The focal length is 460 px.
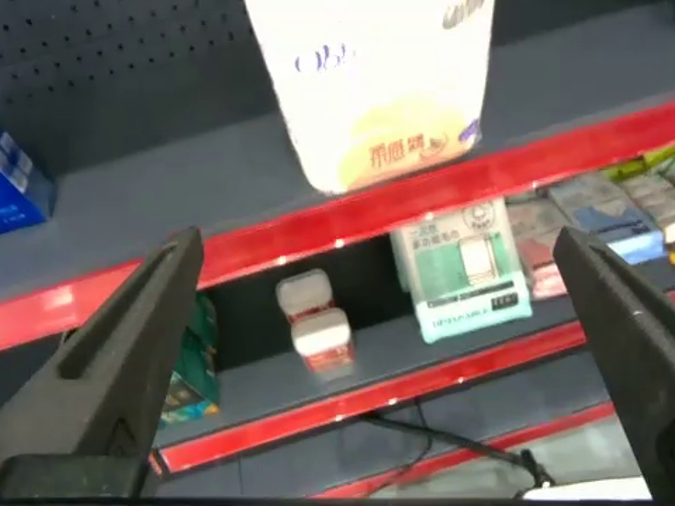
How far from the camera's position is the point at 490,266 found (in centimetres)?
68.4

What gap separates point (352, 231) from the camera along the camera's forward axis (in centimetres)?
38.1

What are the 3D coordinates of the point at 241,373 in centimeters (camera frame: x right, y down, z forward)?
(-14.9, 18.6, 71.6)

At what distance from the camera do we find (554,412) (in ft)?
3.16

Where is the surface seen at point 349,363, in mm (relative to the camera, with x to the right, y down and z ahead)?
(18, 167, 697)

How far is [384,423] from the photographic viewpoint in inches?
37.75

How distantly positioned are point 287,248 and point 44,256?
20.3cm

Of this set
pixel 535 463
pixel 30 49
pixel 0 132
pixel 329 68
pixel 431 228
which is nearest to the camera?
pixel 329 68

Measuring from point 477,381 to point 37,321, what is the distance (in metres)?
0.88

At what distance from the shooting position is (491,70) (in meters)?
0.42

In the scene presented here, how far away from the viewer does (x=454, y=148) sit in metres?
0.36

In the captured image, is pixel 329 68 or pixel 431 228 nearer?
pixel 329 68

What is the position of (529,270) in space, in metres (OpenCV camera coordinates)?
(0.296, 0.027, 0.705)

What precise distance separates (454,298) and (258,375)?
321 mm

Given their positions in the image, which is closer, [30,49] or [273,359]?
[30,49]

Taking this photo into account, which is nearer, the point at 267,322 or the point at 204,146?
the point at 204,146

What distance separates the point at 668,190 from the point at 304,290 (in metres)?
0.63

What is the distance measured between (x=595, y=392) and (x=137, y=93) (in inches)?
40.13

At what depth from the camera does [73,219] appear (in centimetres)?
41.0

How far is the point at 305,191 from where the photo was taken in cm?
37.9

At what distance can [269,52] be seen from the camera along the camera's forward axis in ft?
0.93

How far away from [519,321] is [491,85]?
0.41m

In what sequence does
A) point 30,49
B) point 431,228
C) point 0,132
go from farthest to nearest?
point 431,228, point 30,49, point 0,132
